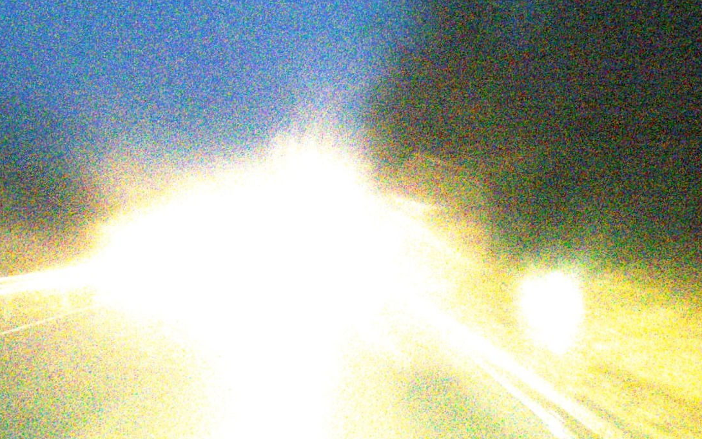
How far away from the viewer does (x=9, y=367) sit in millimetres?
11823

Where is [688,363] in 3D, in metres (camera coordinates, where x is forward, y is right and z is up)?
(9.96, 3.25, -1.32)

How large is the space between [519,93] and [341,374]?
890 inches

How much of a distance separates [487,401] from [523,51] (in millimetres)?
20814

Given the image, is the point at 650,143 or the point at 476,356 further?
the point at 650,143

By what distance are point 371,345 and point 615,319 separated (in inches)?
136

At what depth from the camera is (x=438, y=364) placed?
502 inches

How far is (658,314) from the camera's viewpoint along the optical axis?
40.6 feet

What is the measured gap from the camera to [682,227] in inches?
709

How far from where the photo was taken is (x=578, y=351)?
12454 mm

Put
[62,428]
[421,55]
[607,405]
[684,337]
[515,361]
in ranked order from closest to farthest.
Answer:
[62,428]
[607,405]
[684,337]
[515,361]
[421,55]

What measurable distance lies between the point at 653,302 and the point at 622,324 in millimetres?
810

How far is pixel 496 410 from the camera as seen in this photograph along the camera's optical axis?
938cm

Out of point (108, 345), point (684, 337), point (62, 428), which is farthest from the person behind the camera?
point (108, 345)

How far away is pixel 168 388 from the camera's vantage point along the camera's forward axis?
33.7 ft

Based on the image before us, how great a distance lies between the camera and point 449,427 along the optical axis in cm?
850

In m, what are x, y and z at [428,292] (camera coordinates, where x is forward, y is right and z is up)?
(27.28, 2.03, -1.82)

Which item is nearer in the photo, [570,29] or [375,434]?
[375,434]

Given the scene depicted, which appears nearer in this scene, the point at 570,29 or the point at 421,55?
the point at 570,29

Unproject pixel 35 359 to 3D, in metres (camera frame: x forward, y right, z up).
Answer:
(12.45, -3.77, -1.60)

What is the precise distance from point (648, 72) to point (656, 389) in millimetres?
13658

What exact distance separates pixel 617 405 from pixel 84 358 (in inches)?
273

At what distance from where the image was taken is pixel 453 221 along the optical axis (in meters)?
50.5
